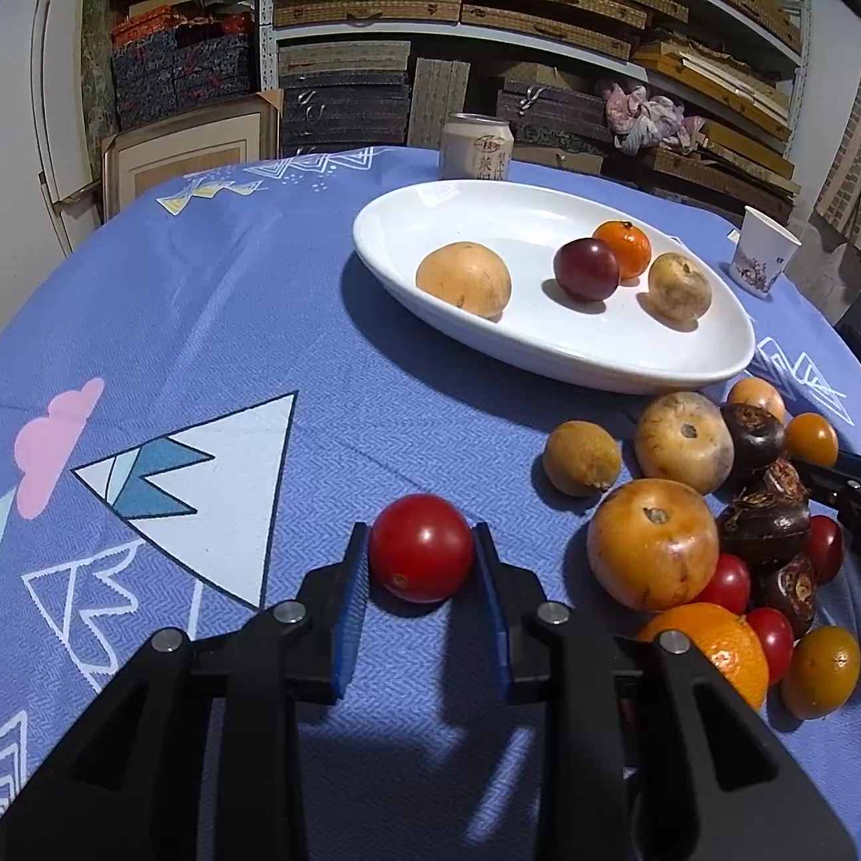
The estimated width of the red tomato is 0.029 metres.
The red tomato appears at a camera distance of 0.105 metres.
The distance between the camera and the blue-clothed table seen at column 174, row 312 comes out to 0.205 metres.
